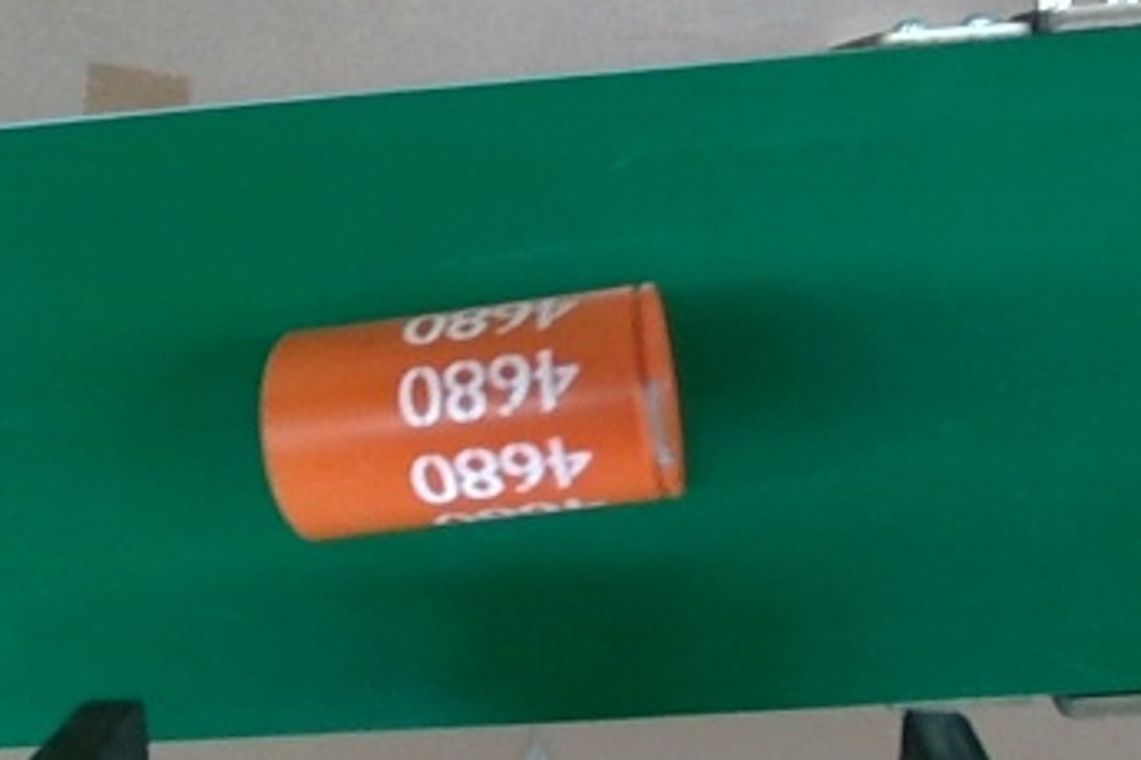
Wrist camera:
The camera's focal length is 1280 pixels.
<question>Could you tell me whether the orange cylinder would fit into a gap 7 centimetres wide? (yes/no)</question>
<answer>yes</answer>
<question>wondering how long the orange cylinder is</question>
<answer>about 8.2 centimetres</answer>
